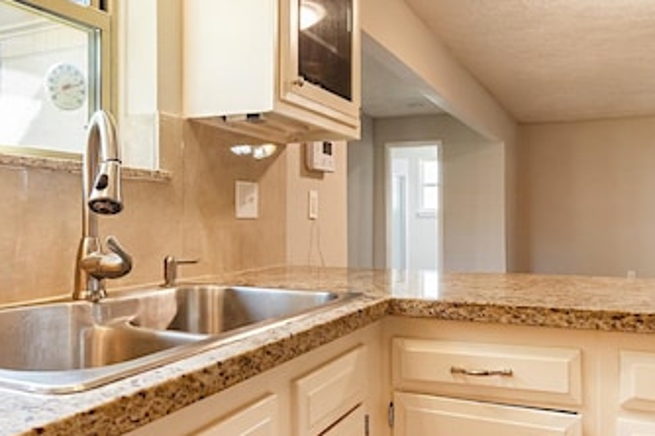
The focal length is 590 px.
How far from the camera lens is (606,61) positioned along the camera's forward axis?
4349 mm

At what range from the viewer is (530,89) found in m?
5.26

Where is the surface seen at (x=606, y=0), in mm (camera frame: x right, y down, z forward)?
(1501, -1167, 3151)

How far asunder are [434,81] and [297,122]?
7.54ft

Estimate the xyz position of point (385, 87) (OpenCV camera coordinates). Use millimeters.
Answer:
(482, -1092, 4909)

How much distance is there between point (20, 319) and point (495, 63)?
402 centimetres

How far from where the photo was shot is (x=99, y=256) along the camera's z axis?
44.2 inches

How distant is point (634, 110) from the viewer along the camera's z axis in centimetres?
624

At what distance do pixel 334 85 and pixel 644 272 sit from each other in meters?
6.04

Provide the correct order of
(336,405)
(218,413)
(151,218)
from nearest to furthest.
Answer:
(218,413) → (336,405) → (151,218)

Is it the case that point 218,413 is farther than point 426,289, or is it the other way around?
point 426,289

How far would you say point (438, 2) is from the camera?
3179 mm

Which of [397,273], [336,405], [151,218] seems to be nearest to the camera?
[336,405]

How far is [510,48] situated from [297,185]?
2.49 metres

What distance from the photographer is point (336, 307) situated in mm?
1165

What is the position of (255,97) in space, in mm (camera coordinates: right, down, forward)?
(-175, -296, 1439)

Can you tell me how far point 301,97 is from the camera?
4.96 ft

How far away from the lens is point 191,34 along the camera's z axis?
1.53 metres

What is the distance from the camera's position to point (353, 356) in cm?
122

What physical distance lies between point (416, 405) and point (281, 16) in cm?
96

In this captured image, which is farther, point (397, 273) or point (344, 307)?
point (397, 273)

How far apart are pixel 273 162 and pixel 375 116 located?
4.52m
